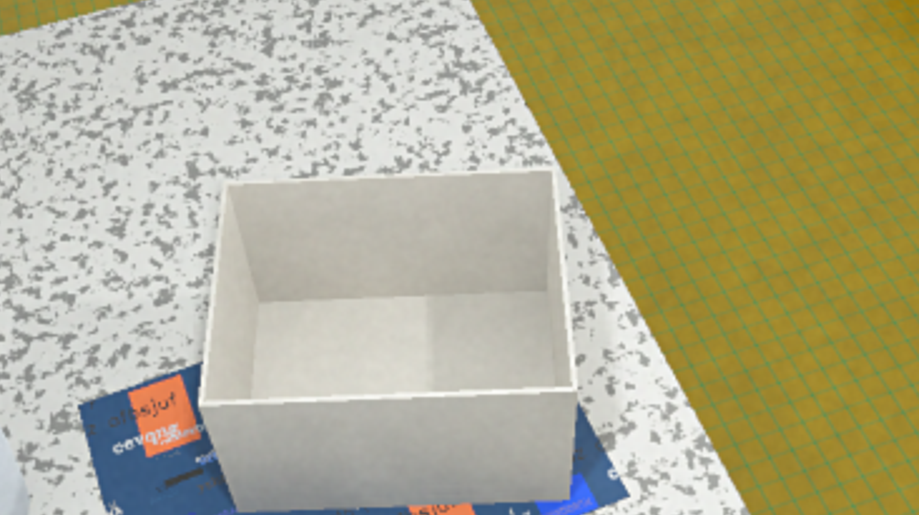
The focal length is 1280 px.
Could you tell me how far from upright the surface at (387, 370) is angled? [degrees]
90 degrees
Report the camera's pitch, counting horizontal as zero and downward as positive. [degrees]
52 degrees
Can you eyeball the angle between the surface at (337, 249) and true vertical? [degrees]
0 degrees
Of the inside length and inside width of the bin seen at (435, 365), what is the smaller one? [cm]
18.5 cm
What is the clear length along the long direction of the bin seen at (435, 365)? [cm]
23.7 cm
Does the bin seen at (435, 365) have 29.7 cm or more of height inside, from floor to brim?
no
